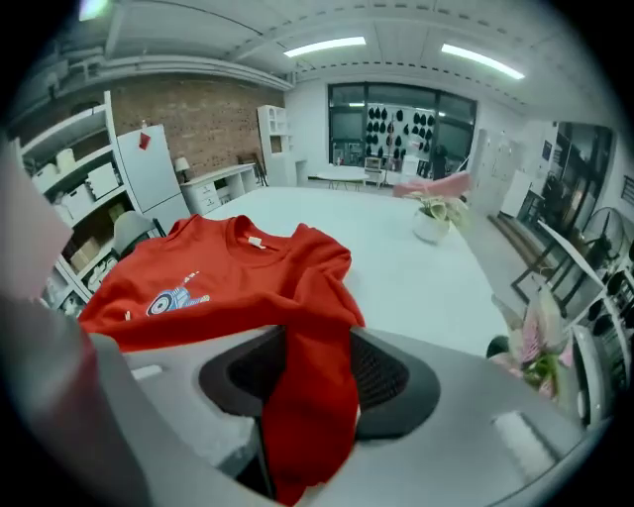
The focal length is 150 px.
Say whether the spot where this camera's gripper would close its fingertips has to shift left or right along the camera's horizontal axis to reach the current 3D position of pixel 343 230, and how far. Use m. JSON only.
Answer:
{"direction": "right", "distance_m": 0.053}

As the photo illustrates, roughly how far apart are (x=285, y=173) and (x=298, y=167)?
81.7 centimetres

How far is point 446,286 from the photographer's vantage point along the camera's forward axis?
14.7 cm

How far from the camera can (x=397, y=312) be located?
13.3cm

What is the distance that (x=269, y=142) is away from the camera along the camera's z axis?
2.71 metres

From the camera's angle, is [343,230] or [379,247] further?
[343,230]

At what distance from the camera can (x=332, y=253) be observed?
17.4 cm

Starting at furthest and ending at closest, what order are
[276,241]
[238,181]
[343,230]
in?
[238,181] > [343,230] > [276,241]

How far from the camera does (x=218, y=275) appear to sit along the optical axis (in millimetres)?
171

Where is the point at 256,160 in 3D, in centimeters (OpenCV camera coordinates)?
(-132.9, -206.3, 284.7)

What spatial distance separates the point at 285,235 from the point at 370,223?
6.26 inches

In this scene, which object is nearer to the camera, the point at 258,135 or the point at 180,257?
the point at 180,257

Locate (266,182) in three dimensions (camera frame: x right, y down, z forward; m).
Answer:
(-1.193, -1.735, 3.306)

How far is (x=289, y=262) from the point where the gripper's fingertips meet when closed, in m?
0.08

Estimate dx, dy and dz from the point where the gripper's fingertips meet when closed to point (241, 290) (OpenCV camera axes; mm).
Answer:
(-77, -13, 48)

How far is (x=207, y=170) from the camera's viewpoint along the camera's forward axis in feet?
6.62

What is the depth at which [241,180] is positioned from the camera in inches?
87.34

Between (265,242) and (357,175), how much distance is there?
1.33 meters

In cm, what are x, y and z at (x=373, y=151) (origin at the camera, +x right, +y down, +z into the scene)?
(143.2, -259.3, 317.0)

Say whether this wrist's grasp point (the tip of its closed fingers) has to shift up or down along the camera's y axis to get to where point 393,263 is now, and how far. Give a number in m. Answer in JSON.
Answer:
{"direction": "up", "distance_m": 0.041}

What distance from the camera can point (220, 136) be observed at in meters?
1.95

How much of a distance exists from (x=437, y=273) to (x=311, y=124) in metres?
4.48

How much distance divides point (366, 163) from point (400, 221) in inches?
147.23

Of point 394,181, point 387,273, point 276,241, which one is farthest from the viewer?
point 394,181

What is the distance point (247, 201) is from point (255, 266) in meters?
0.32

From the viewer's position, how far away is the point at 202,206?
5.659 feet
